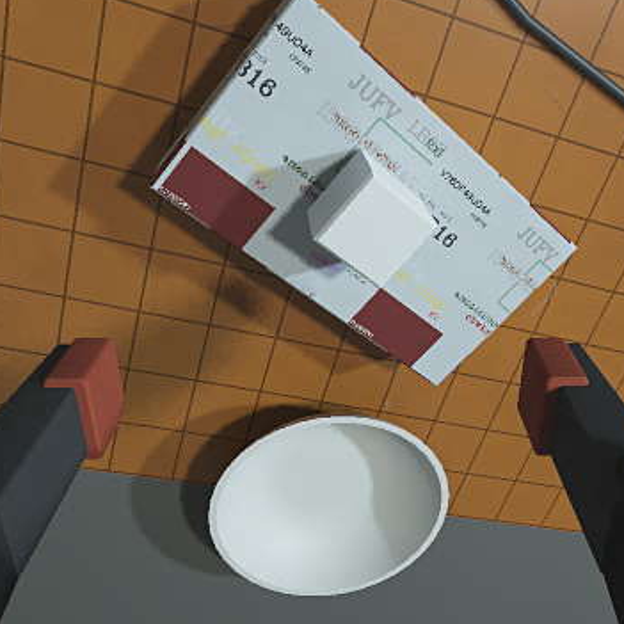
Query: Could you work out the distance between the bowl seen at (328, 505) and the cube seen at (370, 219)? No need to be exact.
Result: around 167 mm
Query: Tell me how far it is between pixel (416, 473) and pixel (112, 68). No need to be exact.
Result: around 200 mm
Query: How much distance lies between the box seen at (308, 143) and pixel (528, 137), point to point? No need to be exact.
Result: around 88 mm
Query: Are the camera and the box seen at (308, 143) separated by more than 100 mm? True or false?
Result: true
